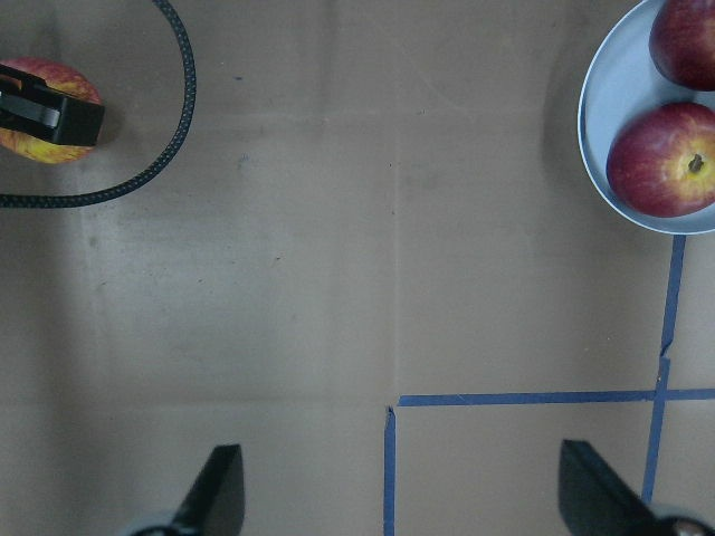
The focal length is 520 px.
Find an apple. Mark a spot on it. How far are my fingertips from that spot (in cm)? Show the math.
Where the fingertips would meet: at (399, 458), depth ≈ 16.0 cm
Apple: at (661, 155), depth ≈ 34.2 cm
Ahead = object depth − fingertip depth = 34.2 − 16.0 = 18.2 cm
Right of the fingertips ≈ 18.7 cm
Down from the fingertips ≈ -13.2 cm
Straight-line distance = √(ahead² + right² + down²) = √(18.2² + 18.7² + (-13.2)²) = 29.2 cm
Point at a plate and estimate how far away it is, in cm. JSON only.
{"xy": [623, 84], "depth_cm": 38.8}
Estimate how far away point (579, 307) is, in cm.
43.2
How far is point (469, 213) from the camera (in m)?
0.415
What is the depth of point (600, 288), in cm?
42.9
